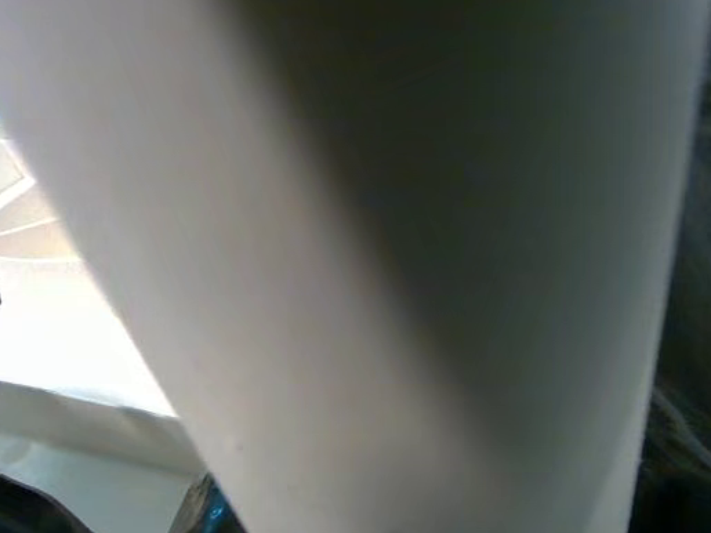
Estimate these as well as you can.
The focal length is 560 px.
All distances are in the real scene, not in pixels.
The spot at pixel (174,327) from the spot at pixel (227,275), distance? 2.3 cm
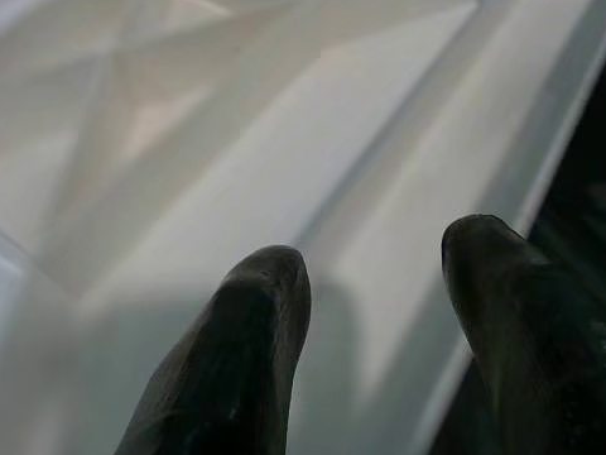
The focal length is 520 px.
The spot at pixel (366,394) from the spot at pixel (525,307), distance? 6.8 cm
